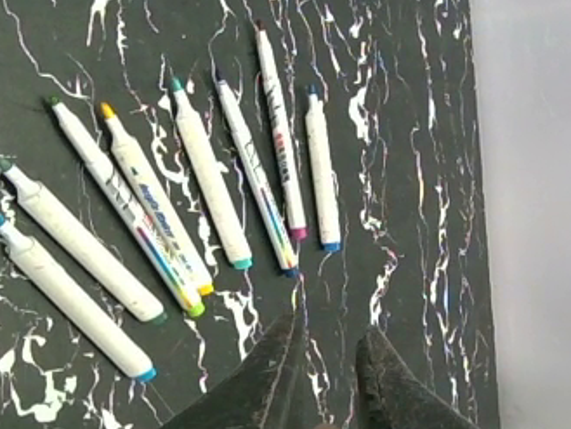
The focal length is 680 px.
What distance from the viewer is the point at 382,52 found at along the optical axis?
53.7 centimetres

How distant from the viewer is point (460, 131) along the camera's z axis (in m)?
0.662

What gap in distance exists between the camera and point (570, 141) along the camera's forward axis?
2.239 ft

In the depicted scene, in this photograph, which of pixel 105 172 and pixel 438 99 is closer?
pixel 105 172

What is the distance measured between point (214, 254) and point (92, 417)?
0.358ft

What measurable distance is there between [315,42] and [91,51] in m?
0.183

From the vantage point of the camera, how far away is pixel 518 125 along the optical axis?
2.321 feet

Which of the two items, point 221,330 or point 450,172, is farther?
point 450,172

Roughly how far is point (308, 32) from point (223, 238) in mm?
161

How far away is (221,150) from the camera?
0.390 metres

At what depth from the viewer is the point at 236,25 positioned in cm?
40.1

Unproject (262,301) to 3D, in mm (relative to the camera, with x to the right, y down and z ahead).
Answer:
(-13, 53, 418)

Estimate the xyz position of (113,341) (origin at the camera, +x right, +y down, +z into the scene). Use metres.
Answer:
(-0.078, 0.058, 0.317)

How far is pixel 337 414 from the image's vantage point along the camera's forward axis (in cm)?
48.3

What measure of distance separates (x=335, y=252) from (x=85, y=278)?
0.683 ft

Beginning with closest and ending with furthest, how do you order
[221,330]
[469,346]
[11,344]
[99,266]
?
[11,344], [99,266], [221,330], [469,346]

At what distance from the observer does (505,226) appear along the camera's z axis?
28.93 inches

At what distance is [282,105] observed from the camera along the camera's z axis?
1.375ft

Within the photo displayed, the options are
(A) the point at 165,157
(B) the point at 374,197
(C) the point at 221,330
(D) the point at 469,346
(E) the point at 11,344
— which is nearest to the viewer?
(E) the point at 11,344

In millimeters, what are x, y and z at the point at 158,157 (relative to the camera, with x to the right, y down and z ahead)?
(-63, -29, 353)

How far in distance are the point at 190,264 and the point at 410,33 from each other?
1.061ft

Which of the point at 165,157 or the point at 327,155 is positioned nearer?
the point at 165,157

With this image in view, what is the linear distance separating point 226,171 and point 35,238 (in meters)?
0.125
